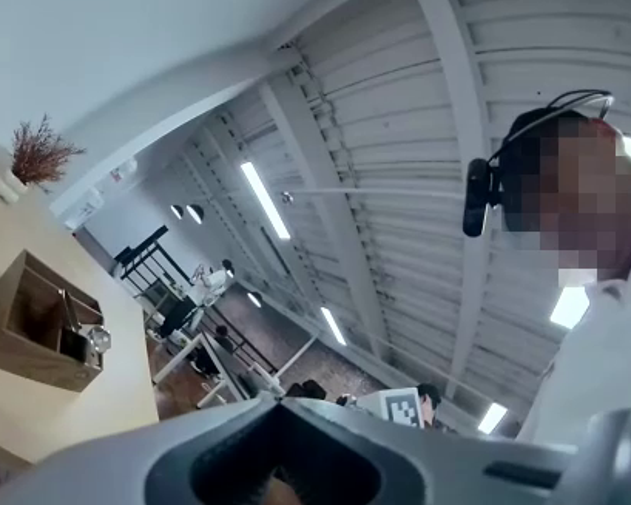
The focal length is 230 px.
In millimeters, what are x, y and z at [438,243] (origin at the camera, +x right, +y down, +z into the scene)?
(1230, -112, 2254)

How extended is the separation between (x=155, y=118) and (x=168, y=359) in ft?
9.006

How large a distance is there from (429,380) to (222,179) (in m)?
5.455

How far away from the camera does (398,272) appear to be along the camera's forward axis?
297.0cm

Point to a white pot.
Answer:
[11,187]

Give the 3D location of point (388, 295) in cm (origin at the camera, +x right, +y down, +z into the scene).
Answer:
(110.6, 63.5, 346.3)

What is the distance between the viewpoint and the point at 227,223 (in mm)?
4362

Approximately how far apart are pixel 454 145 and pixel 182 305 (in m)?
3.362

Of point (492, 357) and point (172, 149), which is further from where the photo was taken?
point (172, 149)

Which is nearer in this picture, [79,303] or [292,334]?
[79,303]

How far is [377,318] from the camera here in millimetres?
3758

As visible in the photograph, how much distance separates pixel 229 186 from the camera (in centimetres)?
419.4

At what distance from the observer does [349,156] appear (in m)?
2.337

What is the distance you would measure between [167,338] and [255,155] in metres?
3.116

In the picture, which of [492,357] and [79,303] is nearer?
[79,303]

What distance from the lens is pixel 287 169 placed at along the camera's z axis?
3.099 metres

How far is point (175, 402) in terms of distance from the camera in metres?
1.716

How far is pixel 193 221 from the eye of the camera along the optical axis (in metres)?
4.188
